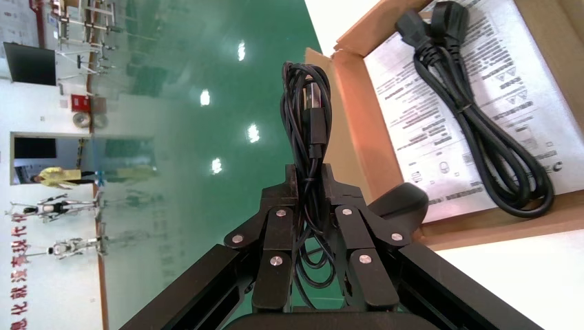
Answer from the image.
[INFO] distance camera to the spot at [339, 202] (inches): 5.0
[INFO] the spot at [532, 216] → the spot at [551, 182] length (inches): 1.1
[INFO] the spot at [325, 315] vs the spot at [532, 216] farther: spot at [532, 216]
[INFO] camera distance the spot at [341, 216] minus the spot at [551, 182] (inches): -4.2
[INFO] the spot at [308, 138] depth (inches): 5.8
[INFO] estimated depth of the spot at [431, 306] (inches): 3.6
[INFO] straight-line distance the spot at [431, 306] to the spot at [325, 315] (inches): 1.6
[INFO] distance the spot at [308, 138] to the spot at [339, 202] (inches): 1.5
